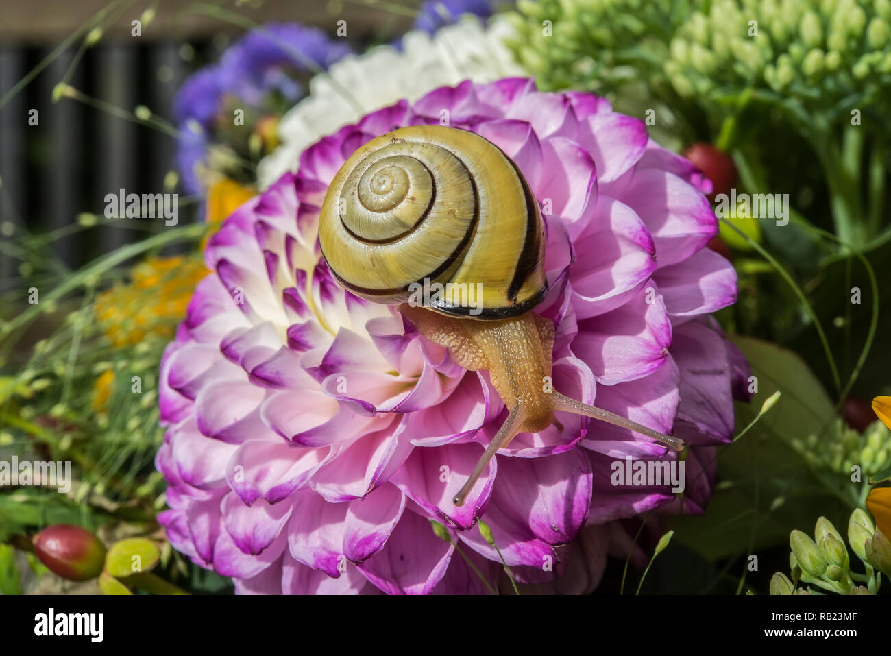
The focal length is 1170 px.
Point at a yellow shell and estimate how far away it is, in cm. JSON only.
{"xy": [435, 224], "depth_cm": 10.2}
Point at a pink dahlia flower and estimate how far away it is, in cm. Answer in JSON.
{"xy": [410, 421], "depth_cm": 11.0}
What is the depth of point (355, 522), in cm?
11.0
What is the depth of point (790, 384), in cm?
12.5
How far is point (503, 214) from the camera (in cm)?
10.2
